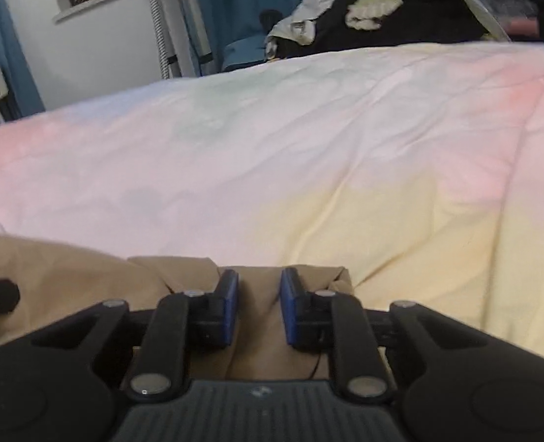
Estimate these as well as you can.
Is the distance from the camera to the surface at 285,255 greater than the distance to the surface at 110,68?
no
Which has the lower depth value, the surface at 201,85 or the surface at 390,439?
surface at 390,439
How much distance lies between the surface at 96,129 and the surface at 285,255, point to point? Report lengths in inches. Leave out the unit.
11.7
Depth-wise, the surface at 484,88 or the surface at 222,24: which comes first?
surface at 484,88
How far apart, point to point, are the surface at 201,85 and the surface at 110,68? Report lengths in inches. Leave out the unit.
52.2
